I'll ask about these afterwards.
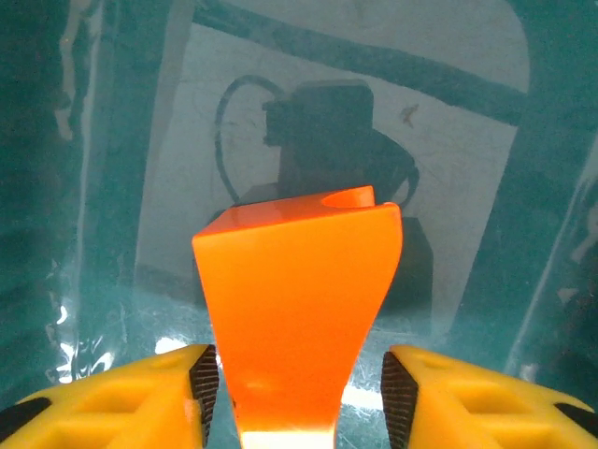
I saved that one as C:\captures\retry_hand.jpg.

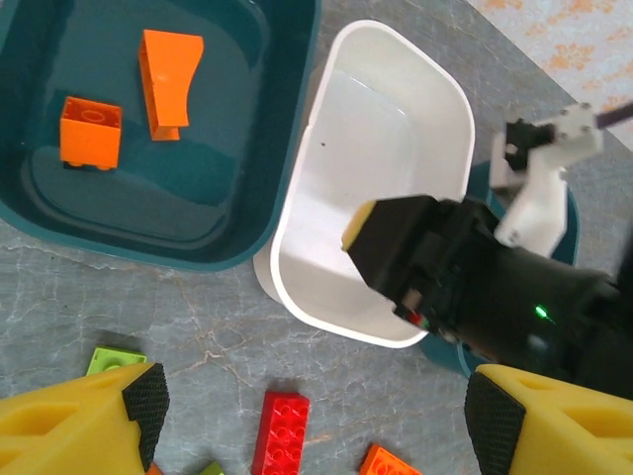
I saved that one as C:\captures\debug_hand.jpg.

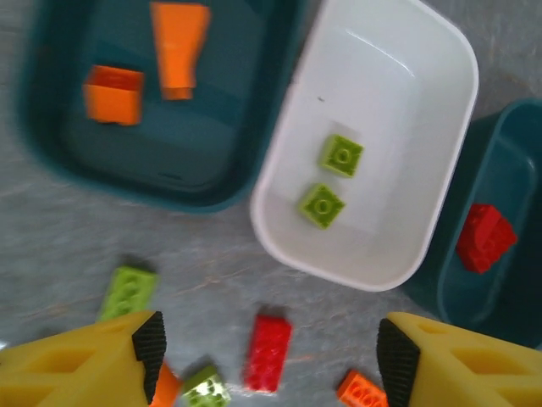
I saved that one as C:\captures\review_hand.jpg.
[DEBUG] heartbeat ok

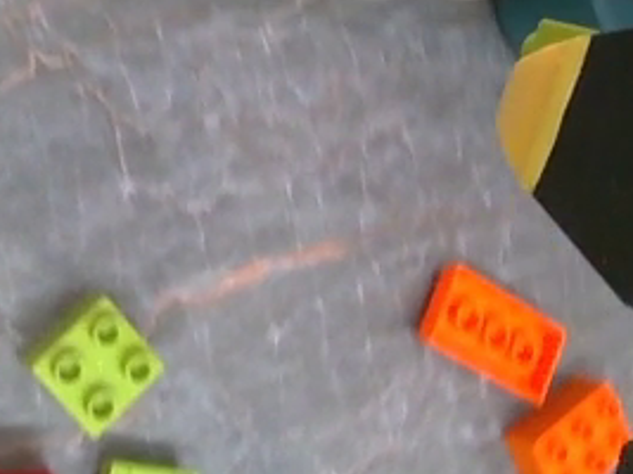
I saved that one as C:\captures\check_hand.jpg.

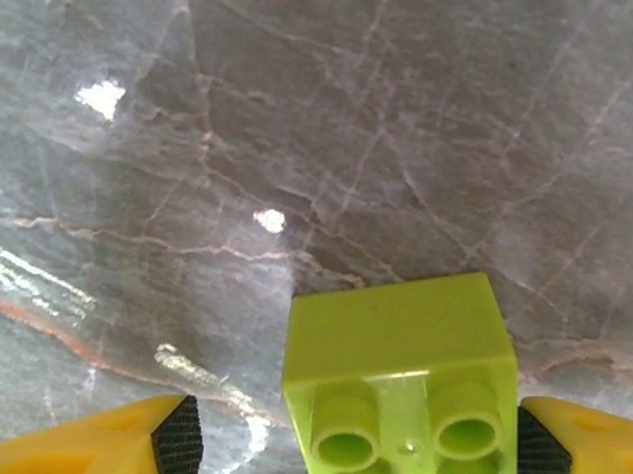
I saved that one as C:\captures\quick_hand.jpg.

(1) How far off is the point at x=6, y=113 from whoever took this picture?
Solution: 7.4 cm
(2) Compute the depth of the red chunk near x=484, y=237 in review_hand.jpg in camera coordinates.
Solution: 35.0 cm
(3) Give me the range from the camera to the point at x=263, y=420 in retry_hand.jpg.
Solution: 7.5 cm
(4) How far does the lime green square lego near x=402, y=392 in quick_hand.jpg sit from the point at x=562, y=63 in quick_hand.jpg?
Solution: 4.7 cm
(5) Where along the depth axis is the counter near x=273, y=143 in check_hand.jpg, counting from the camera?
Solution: 34.6 cm
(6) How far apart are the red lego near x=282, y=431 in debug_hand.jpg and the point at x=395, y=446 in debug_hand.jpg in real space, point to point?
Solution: 14.1 cm
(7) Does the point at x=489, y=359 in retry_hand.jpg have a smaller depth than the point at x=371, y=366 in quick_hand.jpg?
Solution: nope
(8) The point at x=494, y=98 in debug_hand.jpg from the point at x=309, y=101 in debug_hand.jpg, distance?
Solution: 31.9 cm
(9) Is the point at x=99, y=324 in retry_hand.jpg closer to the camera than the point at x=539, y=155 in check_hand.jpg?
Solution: yep
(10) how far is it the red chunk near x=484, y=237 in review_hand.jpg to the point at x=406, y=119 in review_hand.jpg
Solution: 15.0 cm
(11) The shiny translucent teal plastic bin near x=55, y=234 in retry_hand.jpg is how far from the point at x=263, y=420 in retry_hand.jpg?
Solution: 7.4 cm
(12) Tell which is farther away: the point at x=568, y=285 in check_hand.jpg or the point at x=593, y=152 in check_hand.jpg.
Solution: the point at x=568, y=285 in check_hand.jpg
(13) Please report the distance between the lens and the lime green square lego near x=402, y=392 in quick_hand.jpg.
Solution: 7.2 cm
